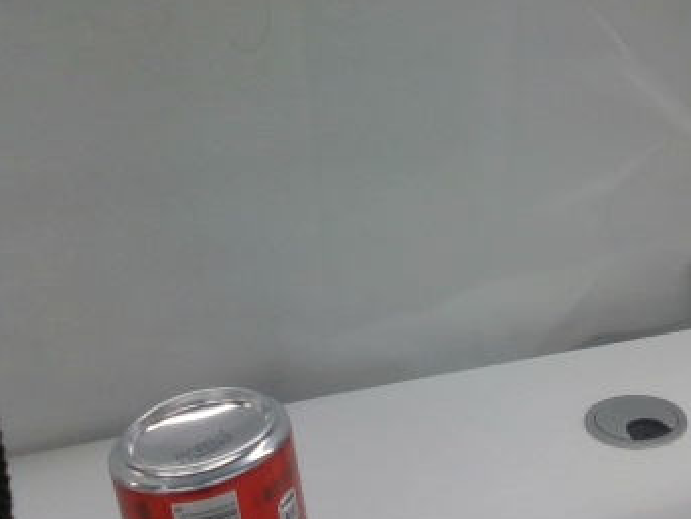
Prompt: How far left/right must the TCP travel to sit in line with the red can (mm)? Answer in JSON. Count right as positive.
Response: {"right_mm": -46}

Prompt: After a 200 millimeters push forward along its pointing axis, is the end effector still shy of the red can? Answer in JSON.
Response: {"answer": false}

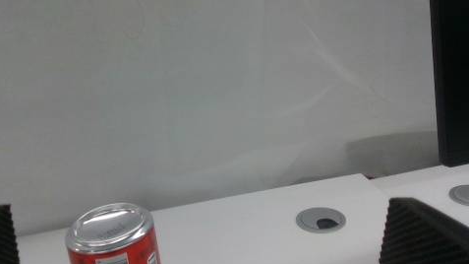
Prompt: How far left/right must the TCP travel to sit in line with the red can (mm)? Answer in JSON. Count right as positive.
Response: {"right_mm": -45}

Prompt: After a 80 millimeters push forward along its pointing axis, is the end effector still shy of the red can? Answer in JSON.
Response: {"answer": true}

